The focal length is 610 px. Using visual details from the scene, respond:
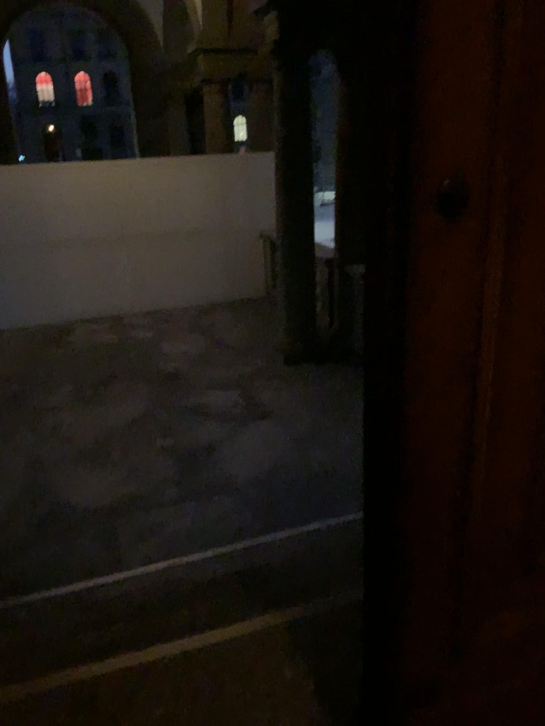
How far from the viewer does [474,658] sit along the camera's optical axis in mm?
1429

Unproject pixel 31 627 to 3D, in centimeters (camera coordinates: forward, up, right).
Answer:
(246, -111, -98)

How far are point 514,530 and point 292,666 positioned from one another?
883 mm

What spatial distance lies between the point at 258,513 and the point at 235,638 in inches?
77.0

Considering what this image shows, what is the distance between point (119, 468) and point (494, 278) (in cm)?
399

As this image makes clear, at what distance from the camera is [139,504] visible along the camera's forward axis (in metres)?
4.12

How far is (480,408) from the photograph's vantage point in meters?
1.18

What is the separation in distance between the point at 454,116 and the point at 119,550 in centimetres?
330

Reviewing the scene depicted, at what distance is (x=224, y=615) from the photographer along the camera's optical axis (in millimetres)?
2176

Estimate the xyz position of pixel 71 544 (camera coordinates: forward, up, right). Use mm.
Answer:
(3723, -1167, -1233)

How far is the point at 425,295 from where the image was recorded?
1069 mm

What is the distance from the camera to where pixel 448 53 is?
94cm

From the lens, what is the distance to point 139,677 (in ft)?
5.97

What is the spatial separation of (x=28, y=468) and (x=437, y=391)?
4.23 metres

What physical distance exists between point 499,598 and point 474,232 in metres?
0.87

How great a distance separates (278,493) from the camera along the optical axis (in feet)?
13.7

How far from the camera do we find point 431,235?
3.40ft

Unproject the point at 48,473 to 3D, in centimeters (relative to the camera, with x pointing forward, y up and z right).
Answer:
(458, -90, -169)
